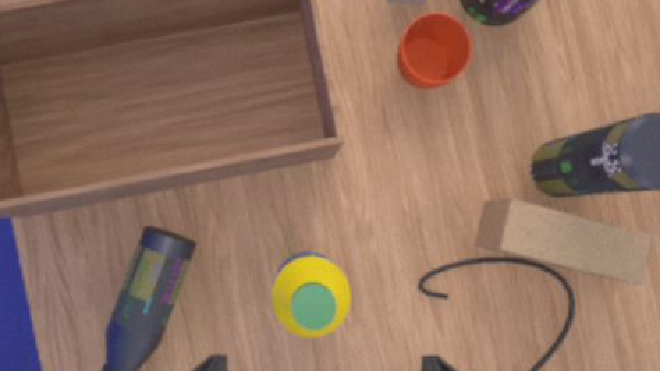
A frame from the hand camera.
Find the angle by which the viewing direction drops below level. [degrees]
Approx. 84 degrees.
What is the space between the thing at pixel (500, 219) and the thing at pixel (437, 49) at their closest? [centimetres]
Approx. 11.1 centimetres.
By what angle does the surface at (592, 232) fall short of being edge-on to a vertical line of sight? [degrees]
Approx. 90 degrees.
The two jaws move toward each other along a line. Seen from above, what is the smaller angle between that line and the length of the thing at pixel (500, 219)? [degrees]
Approx. 14 degrees.
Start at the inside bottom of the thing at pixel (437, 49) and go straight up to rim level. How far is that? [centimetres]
Approx. 4.1 centimetres.
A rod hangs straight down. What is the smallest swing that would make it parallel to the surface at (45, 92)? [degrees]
Approx. 90 degrees.
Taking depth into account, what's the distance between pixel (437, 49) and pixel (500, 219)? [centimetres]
Approx. 16.8 centimetres.
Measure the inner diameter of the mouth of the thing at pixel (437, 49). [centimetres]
Approx. 5.7 centimetres.
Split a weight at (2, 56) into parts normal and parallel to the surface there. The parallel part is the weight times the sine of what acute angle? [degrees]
Approx. 90 degrees.
